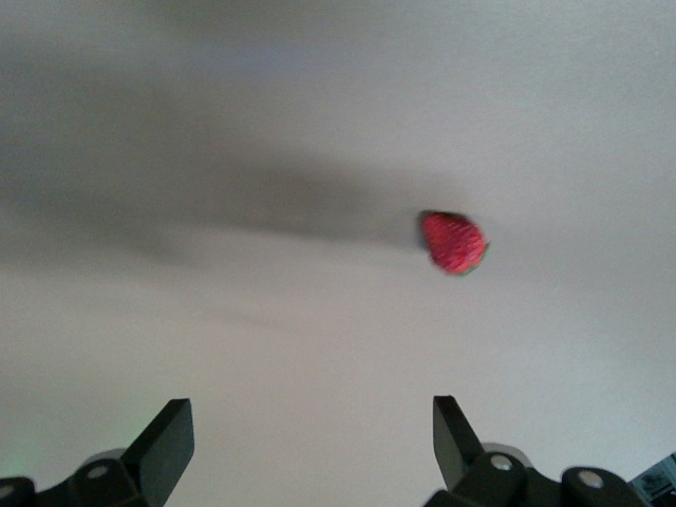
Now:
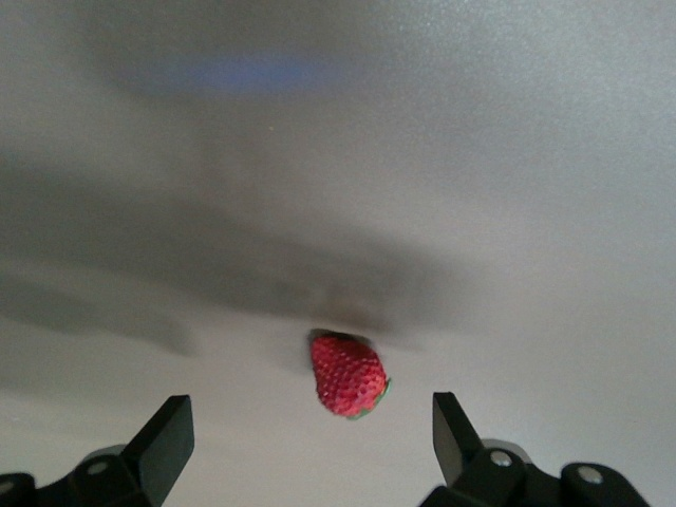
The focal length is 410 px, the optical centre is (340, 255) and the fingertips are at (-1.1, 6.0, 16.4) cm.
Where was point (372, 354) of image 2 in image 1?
[472, 223]
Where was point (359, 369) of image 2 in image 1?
[465, 234]
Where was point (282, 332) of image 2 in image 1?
[397, 216]
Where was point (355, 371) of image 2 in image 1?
[462, 235]
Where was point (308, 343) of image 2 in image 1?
[420, 222]
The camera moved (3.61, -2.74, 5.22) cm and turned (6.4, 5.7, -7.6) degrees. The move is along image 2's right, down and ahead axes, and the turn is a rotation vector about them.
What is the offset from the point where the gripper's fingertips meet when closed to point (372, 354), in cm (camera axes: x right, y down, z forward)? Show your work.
Match in image 1: (472, 223)
Lens distortion: small
Corrected for the turn = (472, 223) rotated by (-6.4, -5.7, 7.6) degrees = (428, 284)
Disparity in y = 284 − 354 = -70 px
Pixels from centre = 284 − 255 = 29 px
Depth = (focal length × move down − pixels from centre × move ahead) / disparity = (410 × (-2.74) − 29 × 5.22) / (-70) = (-1123.4 − 151.38) / (-70) = -1274.78 / (-70) = 18.2 cm
Right of the camera = (x − centre x) × depth / focal length = (372 − 340) × 18.2 / 410 = 1.4 cm
Down from the camera = (y − centre y) × depth / focal length = (354 − 255) × 18.2 / 410 = 4.4 cm
Offset = (right, down, depth) − fingertips = (1.4, 4.4, 18.2) − (-1.1, 6.0, 16.4) = (2.5, -1.6, 1.8) cm
Is that point where the fingertips would close? no
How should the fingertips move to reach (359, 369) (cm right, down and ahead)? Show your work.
Match in image 1: (465, 234)
Lens distortion: small
Corrected for the turn = (465, 234) rotated by (-6.4, -5.7, 7.6) degrees = (421, 293)
Disparity in y = 293 − 369 = -76 px
Pixels from centre = 293 − 255 = 38 px
Depth = (focal length × move down − pixels from centre × move ahead) / disparity = (410 × (-2.74) − 38 × 5.22) / (-76) = (-1123.4 − 198.36) / (-76) = -1321.76 / (-76) = 17.4 cm
Right of the camera = (x − centre x) × depth / focal length = (359 − 340) × 17.4 / 410 = 0.8 cm
Down from the camera = (y − centre y) × depth / focal length = (369 − 255) × 17.4 / 410 = 4.8 cm
Offset = (right, down, depth) − fingertips = (0.8, 4.8, 17.4) − (-1.1, 6.0, 16.4) = (1.9, -1.2, 1.0) cm
Is that point where the fingertips would close? maybe
